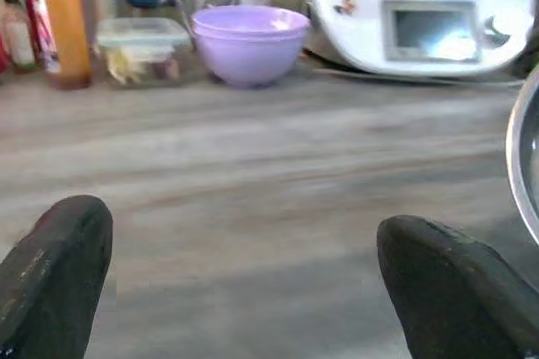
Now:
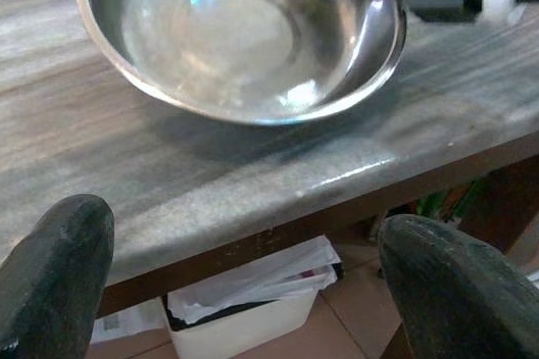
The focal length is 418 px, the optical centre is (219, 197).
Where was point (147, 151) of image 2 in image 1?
[293, 291]
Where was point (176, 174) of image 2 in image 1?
[321, 323]
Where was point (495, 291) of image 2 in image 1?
on the gripper
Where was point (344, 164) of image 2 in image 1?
hidden
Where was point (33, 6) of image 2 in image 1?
[192, 120]
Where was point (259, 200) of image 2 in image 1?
out of view
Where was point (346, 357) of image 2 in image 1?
out of view
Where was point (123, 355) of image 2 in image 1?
out of view
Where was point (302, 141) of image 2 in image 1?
hidden
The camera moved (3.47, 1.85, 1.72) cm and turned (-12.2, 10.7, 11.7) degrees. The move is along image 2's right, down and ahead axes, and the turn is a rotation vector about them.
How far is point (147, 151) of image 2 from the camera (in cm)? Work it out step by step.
Same point in image 1: (293, 291)
Lens distortion: small
With the camera's turn undone = (293, 291) rotated by (12.2, -10.7, -11.7) degrees = (222, 192)
Shift in x = 222 − 147 = 75 px
Pixels from centre = 222 − 219 = 3 px
Depth = (focal length × move right − pixels from centre × move ahead) / shift = (418 × 3.47 − 3 × 1.72) / 75 = (1450.46 − 5.16) / 75 = 1445.3 / 75 = 19.3 cm
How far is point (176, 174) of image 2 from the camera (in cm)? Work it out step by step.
Same point in image 1: (321, 323)
Lens distortion: small
With the camera's turn undone = (321, 323) rotated by (12.2, -10.7, -11.7) degrees = (252, 215)
Shift in x = 252 − 176 = 76 px
Pixels from centre = 252 − 219 = 33 px
Depth = (focal length × move right − pixels from centre × move ahead) / shift = (418 × 3.47 − 33 × 1.72) / 76 = (1450.46 − 56.76) / 76 = 1393.7 / 76 = 18.3 cm
